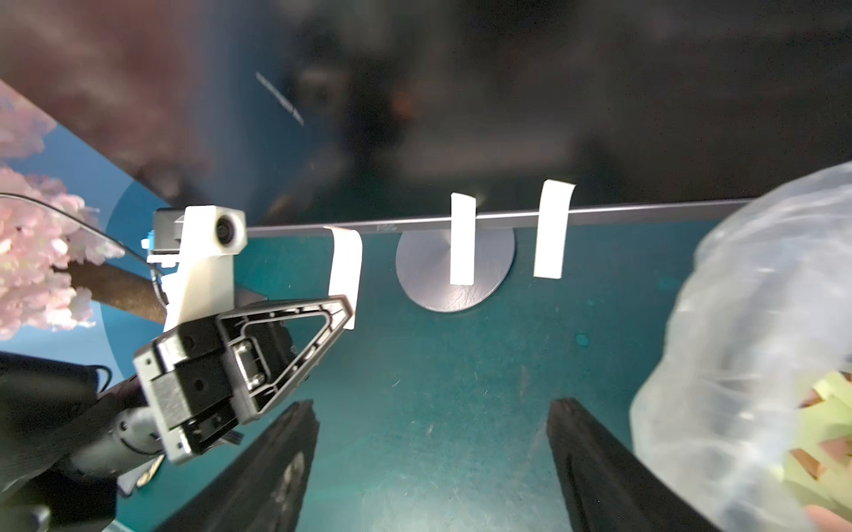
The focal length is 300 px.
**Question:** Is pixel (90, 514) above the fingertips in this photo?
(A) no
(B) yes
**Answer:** A

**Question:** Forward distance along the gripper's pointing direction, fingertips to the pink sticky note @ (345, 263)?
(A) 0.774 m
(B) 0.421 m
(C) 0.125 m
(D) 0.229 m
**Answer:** C

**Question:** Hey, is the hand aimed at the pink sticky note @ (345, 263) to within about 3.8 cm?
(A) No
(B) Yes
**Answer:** A

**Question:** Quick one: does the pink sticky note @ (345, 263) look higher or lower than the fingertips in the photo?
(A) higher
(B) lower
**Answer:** A

